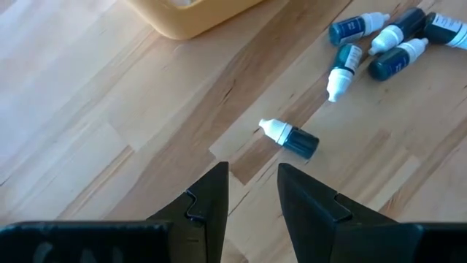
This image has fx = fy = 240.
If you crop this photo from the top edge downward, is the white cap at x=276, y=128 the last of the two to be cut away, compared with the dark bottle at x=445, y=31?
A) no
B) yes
B

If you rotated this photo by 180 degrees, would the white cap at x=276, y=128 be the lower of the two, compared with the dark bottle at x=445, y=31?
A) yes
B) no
B

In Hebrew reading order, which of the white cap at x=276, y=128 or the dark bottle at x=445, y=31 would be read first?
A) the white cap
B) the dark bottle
B

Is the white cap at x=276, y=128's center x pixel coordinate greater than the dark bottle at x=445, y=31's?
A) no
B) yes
A

